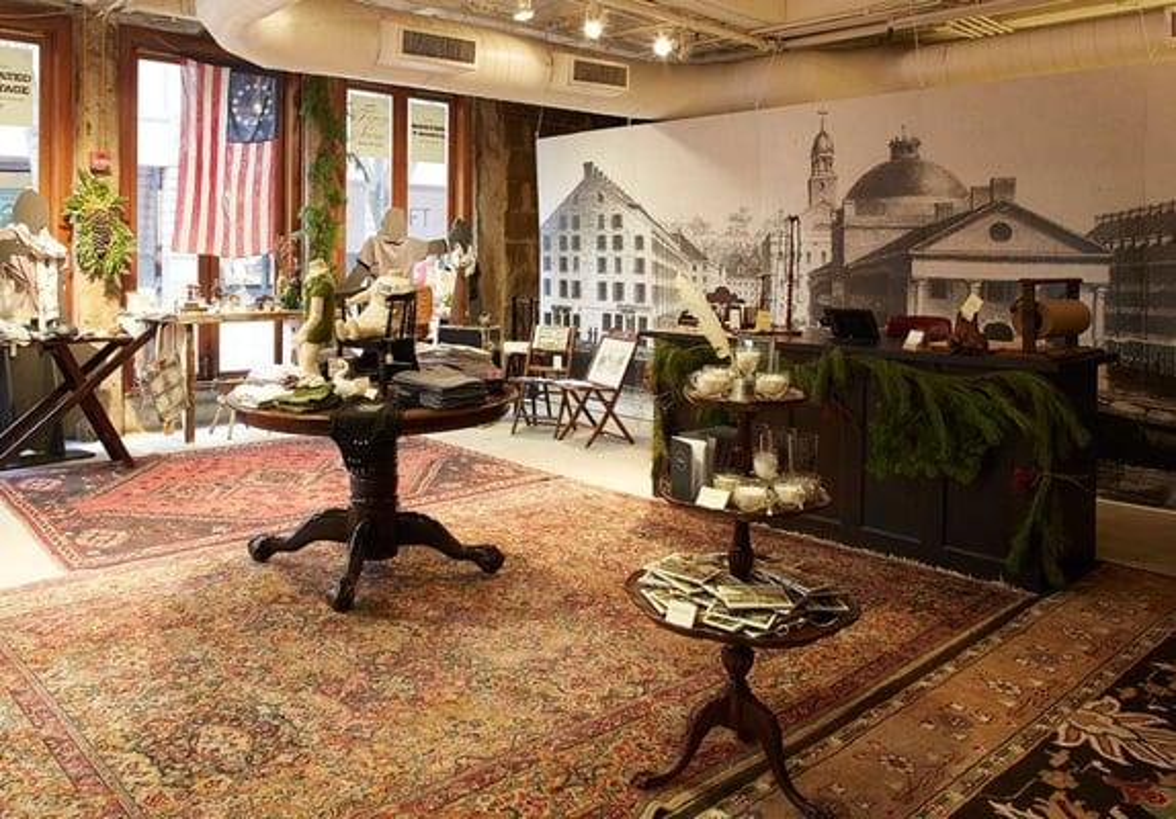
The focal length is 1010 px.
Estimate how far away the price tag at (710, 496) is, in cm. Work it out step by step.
Opposite edges: (697, 495), (729, 502)
Actual span ≈ 8.2 cm
Span in pixels = sqrt((729 - 697)^2 + (502 - 495)^2) = 33 px
Depth = focal length * actual span / span in pixels = 1010 * 8.2 / 33 = 251.0 cm
